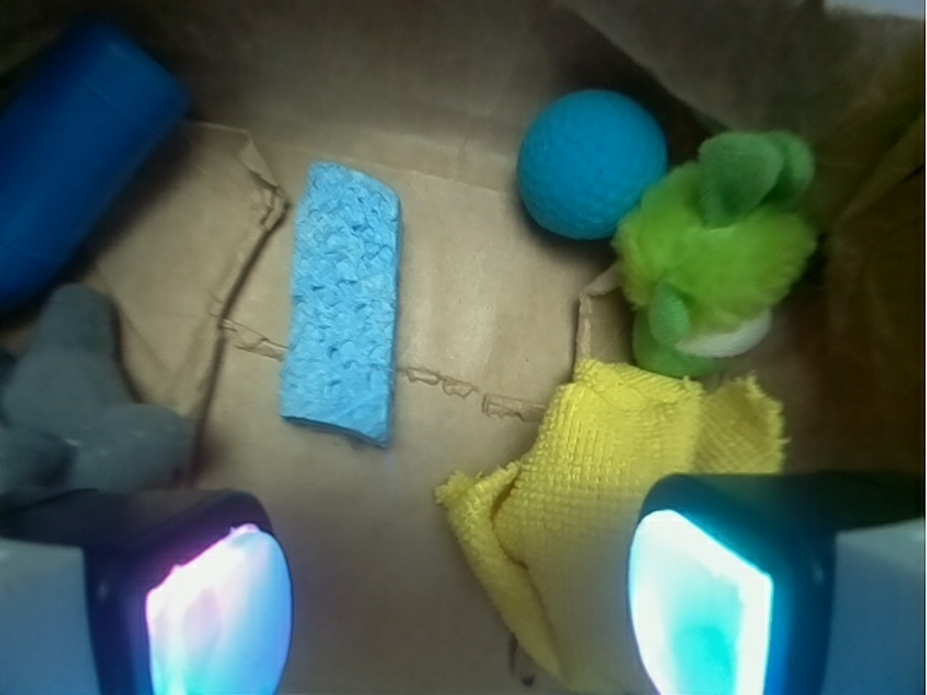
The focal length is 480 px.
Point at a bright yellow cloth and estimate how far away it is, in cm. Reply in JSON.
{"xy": [545, 524], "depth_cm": 10.3}
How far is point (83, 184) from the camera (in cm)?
10.8
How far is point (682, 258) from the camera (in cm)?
10.6
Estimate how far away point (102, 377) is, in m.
0.11
